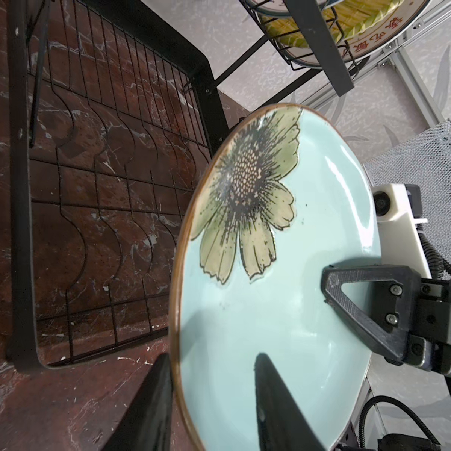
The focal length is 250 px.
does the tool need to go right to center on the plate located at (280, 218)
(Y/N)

Y.

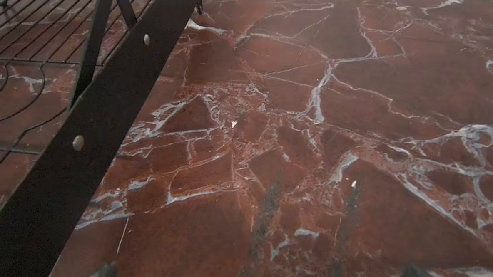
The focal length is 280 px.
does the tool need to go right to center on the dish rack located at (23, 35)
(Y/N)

N.

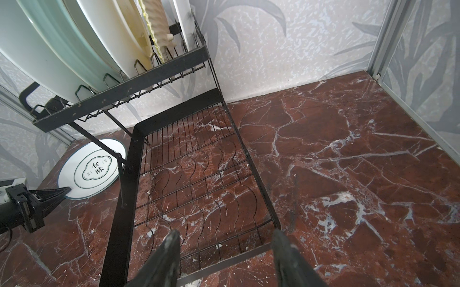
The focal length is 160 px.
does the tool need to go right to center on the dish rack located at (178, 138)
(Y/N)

N.

